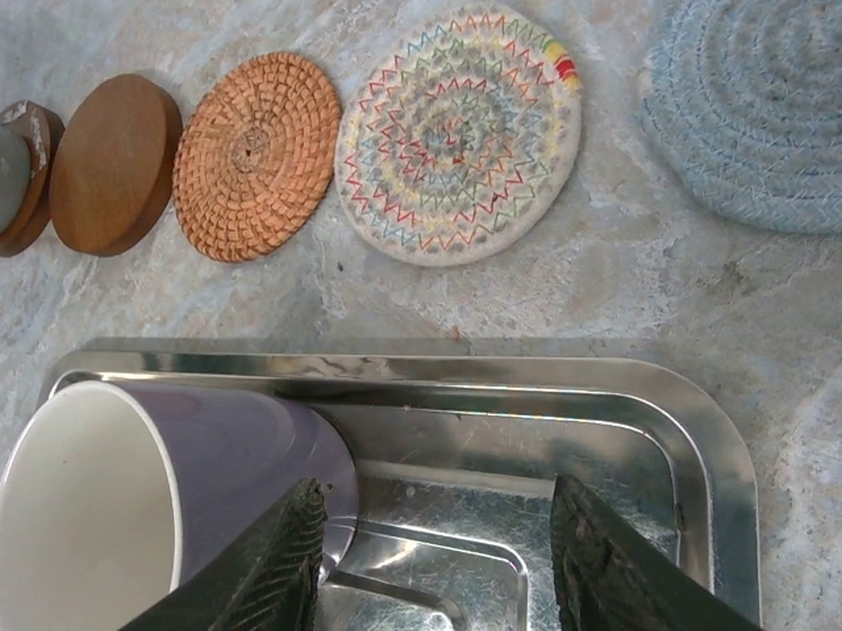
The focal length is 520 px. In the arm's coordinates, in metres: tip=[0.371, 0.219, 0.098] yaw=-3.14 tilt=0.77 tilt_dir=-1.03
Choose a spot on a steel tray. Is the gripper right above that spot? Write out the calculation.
Steel tray: at (526, 409)
Spot straight below the gripper: (552, 464)
Error right in the image ≈ -0.008 m
Error up in the image ≈ 0.018 m
Image right, in the arm's axes = (cos(yaw), sin(yaw)) = (cos(-3.14), sin(-3.14)) = (-1.000, -0.002)
Image up, in the arm's axes = (-sin(yaw), cos(yaw)) = (0.002, -1.000)
Move = error right × image right + error up × image up = -0.008 × (-1.000, -0.002) + 0.018 × (0.002, -1.000) = (0.008, -0.018) m
Goal = tip + move = (0.371, 0.219) + (0.008, -0.018) = (0.379, 0.201) m
Length of the move = √(0.008² + (-0.018)²) = 0.01970 m
Lined up (within 0.02 m)? 0.01970 < 0.02, so yes
